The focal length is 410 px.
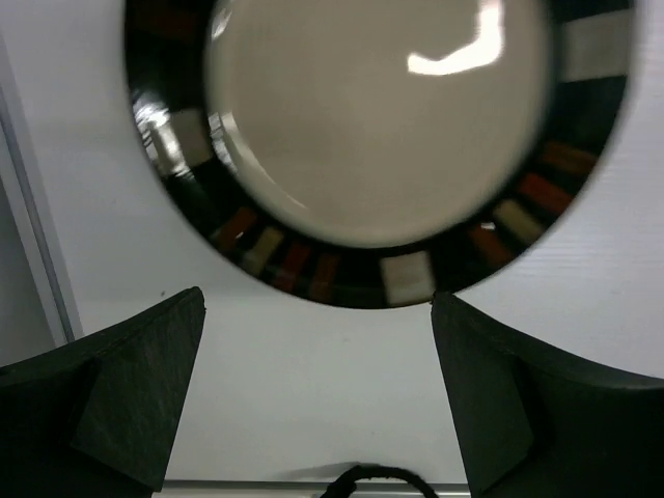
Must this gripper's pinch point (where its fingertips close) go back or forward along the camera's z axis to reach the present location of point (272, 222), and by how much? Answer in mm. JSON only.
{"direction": "forward", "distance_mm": 71}

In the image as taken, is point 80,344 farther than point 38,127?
No

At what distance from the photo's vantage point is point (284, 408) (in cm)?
29.1

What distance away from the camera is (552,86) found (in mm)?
194

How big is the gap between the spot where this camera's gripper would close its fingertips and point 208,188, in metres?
0.096

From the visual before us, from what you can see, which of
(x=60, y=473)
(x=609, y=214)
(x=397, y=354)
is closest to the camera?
(x=60, y=473)

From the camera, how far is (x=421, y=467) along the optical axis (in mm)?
321

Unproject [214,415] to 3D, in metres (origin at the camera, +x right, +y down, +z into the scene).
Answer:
(-0.088, 0.121, 0.294)

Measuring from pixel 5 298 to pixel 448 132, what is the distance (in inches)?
11.03

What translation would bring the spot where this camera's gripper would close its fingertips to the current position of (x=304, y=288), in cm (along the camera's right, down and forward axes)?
(-1.1, 0.3, 7.7)

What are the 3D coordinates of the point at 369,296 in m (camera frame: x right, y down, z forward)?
(0.019, 0.026, 0.229)

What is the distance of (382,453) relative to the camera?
313 millimetres

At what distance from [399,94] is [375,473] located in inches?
10.82

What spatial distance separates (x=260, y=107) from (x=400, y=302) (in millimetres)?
128

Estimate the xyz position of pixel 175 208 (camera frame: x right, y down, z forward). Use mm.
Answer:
(-80, -21, 203)

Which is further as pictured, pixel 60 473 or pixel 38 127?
pixel 38 127

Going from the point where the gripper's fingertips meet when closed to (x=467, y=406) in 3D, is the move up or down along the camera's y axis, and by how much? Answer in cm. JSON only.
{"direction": "down", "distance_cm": 2.5}

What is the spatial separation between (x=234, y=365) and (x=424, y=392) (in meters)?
0.134

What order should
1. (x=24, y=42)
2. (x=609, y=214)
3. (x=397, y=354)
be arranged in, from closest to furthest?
(x=24, y=42) → (x=609, y=214) → (x=397, y=354)

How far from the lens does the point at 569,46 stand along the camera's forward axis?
0.184m

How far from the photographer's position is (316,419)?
11.69 inches

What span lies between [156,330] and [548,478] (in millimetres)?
96

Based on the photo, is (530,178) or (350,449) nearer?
(530,178)

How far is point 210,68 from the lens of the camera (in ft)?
0.632

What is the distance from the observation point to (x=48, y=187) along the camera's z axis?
0.719 ft

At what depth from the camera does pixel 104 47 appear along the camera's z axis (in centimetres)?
19.0

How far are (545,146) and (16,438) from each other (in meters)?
0.224
